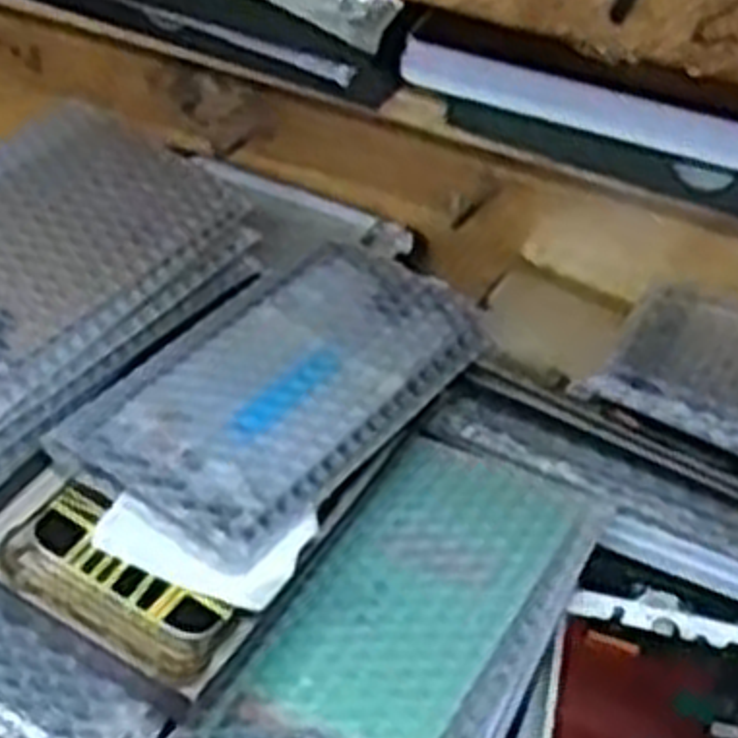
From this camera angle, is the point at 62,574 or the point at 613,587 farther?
the point at 613,587

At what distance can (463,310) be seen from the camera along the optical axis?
579 millimetres

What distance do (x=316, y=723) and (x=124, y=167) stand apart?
0.234m

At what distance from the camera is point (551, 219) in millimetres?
614

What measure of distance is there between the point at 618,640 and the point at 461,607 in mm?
63

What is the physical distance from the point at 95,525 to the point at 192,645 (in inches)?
2.06

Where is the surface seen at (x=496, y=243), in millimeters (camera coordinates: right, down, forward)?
(53, -53, 627)

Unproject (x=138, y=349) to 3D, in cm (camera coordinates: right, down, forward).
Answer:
(-8.4, -0.7, 53.7)

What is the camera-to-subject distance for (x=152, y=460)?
490mm

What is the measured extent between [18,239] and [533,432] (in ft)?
0.674

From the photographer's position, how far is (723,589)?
0.544 metres

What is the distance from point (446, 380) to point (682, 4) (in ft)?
1.237

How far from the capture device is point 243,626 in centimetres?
46.9

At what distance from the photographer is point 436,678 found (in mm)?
481

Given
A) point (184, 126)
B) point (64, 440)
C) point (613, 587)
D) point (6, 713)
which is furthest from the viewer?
point (184, 126)

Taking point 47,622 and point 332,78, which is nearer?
point 47,622

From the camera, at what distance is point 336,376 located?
538mm

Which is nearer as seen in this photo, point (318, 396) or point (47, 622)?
point (47, 622)

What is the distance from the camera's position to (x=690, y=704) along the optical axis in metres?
0.508

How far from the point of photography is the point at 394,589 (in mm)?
511

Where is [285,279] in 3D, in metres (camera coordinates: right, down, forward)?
(-0.033, -0.034, 0.574)

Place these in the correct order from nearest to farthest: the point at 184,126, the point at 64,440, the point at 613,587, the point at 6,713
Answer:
the point at 6,713
the point at 64,440
the point at 613,587
the point at 184,126

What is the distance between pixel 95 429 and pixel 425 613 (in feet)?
0.419
